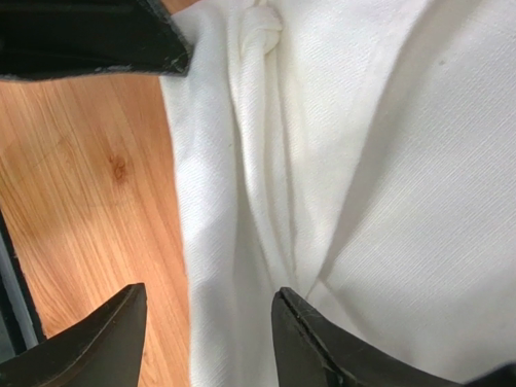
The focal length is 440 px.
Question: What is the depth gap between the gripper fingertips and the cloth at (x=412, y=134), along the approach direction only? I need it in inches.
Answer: 1.9 inches

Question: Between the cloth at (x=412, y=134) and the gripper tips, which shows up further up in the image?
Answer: The cloth at (x=412, y=134)

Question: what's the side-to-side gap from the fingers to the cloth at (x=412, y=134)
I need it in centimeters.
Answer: Right 7.3 centimeters

